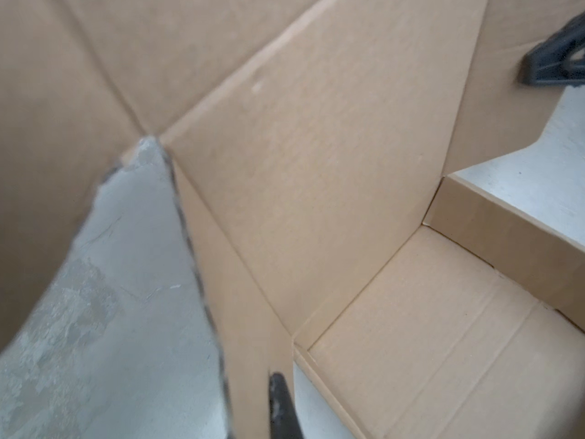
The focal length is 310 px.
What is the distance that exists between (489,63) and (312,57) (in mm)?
111

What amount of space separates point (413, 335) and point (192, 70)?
22.1 cm

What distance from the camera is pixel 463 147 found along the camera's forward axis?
19.1 centimetres

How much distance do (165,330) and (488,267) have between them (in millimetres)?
242

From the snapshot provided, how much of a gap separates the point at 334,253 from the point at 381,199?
1.40 inches

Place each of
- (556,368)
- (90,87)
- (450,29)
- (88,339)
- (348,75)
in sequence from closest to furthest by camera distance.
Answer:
1. (90,87)
2. (348,75)
3. (450,29)
4. (556,368)
5. (88,339)

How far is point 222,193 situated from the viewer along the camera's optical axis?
0.262 feet

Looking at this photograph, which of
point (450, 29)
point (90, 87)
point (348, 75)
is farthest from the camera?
point (450, 29)

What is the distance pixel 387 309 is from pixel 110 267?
0.229 m

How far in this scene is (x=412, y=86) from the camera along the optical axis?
4.83 inches

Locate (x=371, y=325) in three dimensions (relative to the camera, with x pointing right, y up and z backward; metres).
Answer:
(0.056, -0.071, -0.227)

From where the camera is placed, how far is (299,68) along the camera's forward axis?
0.077 meters

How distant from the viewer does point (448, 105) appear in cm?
15.2

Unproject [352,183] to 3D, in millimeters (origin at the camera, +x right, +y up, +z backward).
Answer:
(24, 14, -132)

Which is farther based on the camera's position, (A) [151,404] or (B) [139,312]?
(B) [139,312]

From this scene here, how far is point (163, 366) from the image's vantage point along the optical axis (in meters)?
0.221

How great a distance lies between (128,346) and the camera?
22.7 cm

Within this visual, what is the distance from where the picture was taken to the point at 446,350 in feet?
0.715

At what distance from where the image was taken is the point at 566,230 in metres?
0.249

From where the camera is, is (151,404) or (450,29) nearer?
(450,29)

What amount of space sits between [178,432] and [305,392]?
90 mm

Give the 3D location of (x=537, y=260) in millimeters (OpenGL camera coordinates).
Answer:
(157, -25, -213)

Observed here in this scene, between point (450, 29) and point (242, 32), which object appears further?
point (450, 29)
